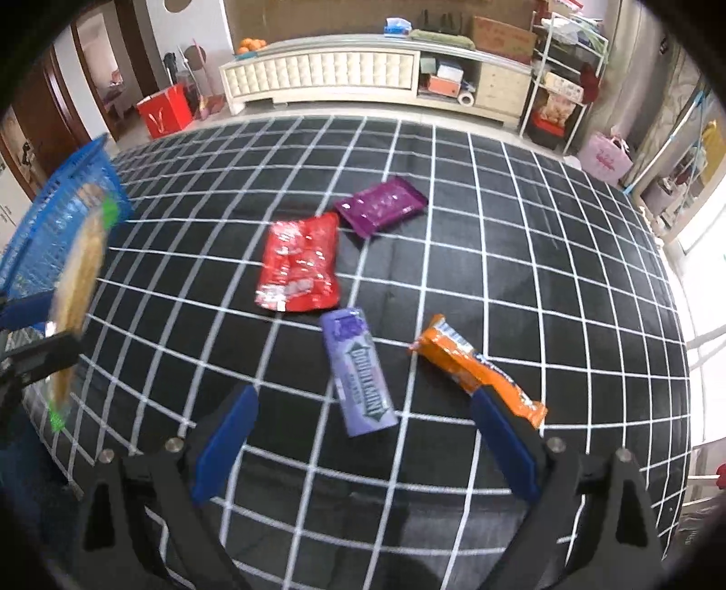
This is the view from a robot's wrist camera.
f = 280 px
[request] Which is the more distant of the purple bar at <359, 372> and the surface at <418, 175>?
(A) the purple bar at <359, 372>
(B) the surface at <418, 175>
[reply] (B)
[request] Checking: how far is the purple bar at <359, 372> from the orange bar at <477, 368>?
(A) 0.070 m
(B) 0.150 m
(C) 0.318 m
(D) 0.033 m
[reply] (A)
[request] Along the camera's depth axis, how much farther is the surface at <336, 262> than the orange bar at <477, 368>?
(A) 0.069 m
(B) 0.134 m
(C) 0.035 m
[reply] (A)
[request] What distance separates the surface at <258, 428> from the camera?
(A) 0.306 m
(B) 0.164 m
[reply] (B)
[request] Give an estimate of the distance between the surface at <378, 288> and the surface at <258, 428>.
(A) 0.061 m
(B) 0.134 m
(C) 0.199 m
(D) 0.090 m
[reply] (B)
[request] Of the two, the surface at <341, 171> and the surface at <318, 501>, which is closest to the camera?
(A) the surface at <341, 171>
(B) the surface at <318, 501>
[reply] (B)
[request] Work out how far the surface at <418, 175> is from the surface at <336, 262>.
(A) 0.023 m
(B) 0.042 m
(C) 0.144 m
(D) 0.078 m
[reply] (C)
